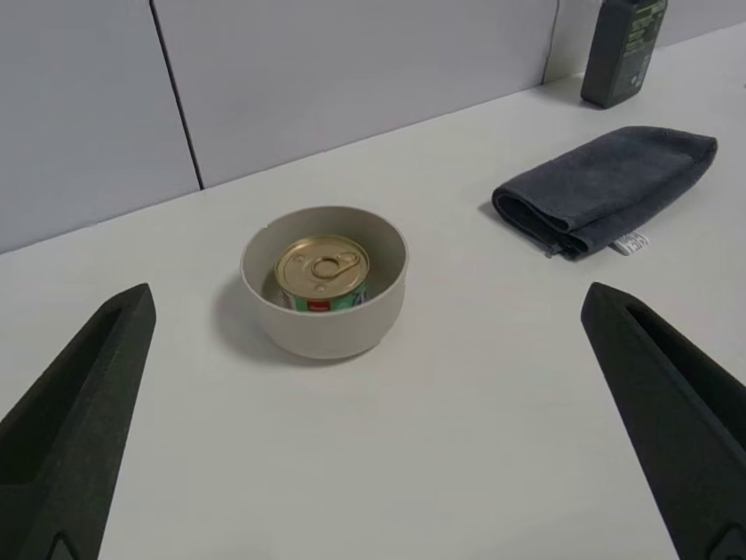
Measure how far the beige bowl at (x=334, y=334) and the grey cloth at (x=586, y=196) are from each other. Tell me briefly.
About 254 millimeters apart.

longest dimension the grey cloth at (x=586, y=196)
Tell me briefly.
It measures roughly 190 millimeters.

